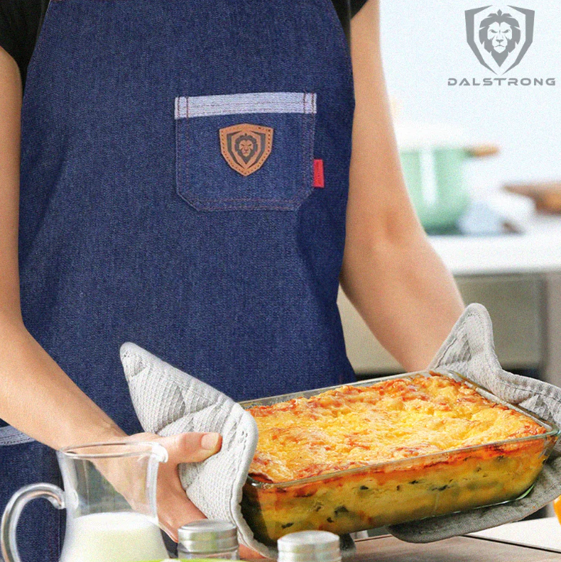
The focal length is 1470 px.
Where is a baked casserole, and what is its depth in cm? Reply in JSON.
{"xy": [387, 455], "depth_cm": 120.4}
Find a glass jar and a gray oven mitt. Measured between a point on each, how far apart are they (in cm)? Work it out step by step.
Glass jar: pixel (208, 541), depth ≈ 105.3 cm
Gray oven mitt: pixel (197, 414), depth ≈ 122.7 cm
Gap in the image plane ≈ 7.7 cm
Depth gap = 122.7 − 105.3 = 17.4 cm
Total distance = √(gap in the image plane² + depth gap²) = √(7.7² + 17.4²) = 19.0 cm
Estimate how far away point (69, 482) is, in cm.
109.6
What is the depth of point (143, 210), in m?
1.572
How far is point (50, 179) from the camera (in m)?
1.588
